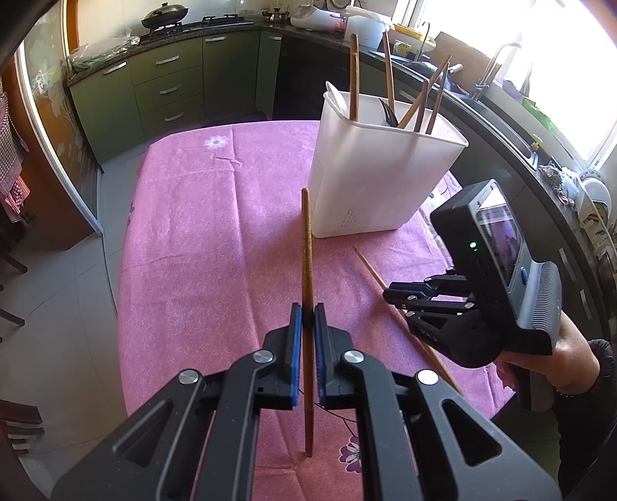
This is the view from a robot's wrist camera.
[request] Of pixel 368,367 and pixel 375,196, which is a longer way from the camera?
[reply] I'd go with pixel 375,196.
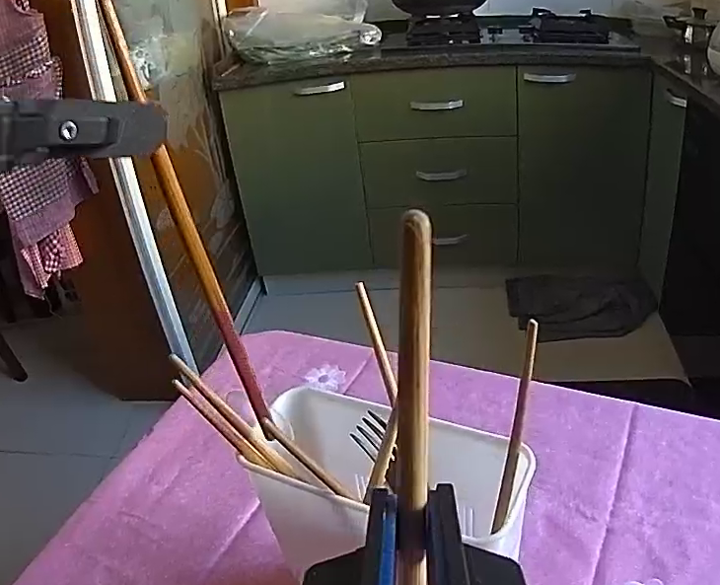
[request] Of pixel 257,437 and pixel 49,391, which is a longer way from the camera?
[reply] I'd go with pixel 49,391.
